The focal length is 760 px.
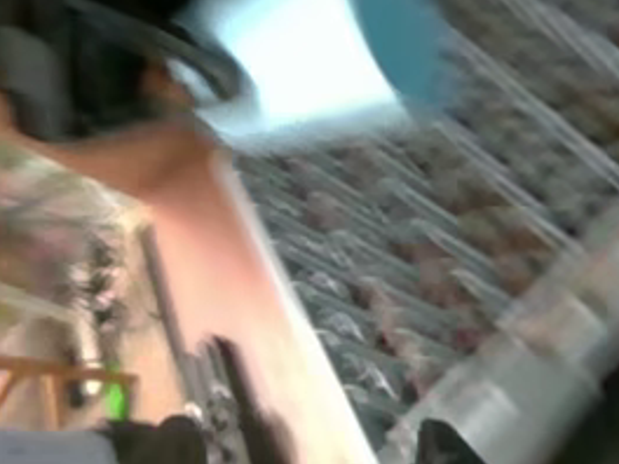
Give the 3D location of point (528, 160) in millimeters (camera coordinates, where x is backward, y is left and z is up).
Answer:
(-575, -166, 55)

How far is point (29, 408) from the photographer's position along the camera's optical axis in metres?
2.37

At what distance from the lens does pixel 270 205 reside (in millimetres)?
755

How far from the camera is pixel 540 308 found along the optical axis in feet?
1.42

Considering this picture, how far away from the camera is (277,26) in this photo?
0.849 feet

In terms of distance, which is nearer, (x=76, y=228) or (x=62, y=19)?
(x=62, y=19)

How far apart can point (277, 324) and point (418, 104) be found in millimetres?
504

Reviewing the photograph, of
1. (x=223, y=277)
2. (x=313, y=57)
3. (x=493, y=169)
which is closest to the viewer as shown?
(x=313, y=57)

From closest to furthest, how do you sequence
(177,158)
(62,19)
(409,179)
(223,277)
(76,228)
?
1. (62,19)
2. (409,179)
3. (223,277)
4. (177,158)
5. (76,228)

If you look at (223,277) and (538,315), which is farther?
(223,277)

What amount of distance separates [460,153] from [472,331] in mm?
153

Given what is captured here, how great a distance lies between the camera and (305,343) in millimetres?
640

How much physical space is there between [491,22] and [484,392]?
340 mm

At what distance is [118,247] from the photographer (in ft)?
8.73

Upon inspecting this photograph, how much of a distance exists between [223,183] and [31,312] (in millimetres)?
2043

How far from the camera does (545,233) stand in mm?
543

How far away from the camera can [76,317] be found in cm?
274.9

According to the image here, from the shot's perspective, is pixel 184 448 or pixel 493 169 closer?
pixel 184 448

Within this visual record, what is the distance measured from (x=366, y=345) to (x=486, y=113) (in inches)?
8.33

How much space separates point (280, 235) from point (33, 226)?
7.423ft

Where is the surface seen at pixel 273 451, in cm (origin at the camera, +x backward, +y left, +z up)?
(-67.2, 3.1, -18.8)

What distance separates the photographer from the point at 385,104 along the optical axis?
0.25 meters

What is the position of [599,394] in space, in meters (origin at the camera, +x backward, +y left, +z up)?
(-0.475, -0.177, -0.099)
